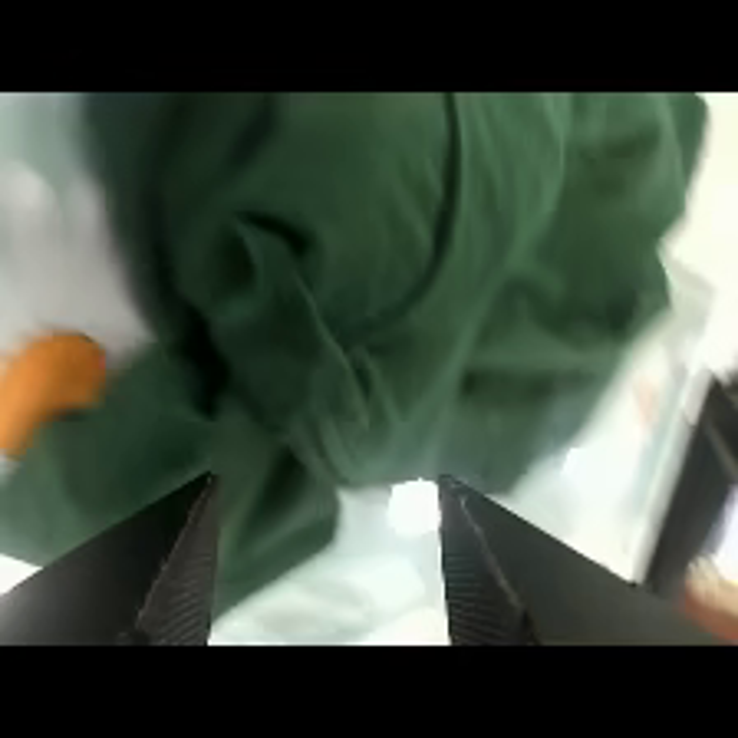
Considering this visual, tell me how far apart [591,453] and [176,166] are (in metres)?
0.457

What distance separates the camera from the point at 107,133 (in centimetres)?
20.5

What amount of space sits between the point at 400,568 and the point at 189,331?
8.22 inches

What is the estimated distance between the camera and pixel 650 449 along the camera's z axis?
2.392 ft

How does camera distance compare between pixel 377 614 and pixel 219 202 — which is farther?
pixel 377 614

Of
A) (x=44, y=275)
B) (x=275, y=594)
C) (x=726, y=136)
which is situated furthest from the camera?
(x=726, y=136)

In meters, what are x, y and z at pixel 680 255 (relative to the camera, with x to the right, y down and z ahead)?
(0.265, -0.100, 0.624)

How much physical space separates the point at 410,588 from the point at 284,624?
10.5 centimetres

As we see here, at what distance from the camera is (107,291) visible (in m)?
0.219

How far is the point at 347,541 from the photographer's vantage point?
35.5cm

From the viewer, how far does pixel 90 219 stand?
20.9 cm

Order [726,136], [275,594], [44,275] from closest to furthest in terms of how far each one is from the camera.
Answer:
[44,275] < [275,594] < [726,136]

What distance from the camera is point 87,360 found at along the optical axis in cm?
22.0

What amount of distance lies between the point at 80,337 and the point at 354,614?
0.218 m

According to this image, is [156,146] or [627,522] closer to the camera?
[156,146]

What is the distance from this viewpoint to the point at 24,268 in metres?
0.198

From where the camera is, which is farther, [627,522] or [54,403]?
[627,522]

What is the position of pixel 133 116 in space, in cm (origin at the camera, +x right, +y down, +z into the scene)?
(-5.6, -7.0, 20.9)

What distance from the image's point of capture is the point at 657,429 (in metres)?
0.728

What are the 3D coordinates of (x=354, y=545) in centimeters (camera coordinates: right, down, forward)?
(0.5, 7.4, 36.0)

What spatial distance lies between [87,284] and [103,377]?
28mm

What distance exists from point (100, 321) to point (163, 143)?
0.171ft

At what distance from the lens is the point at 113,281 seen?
220 millimetres
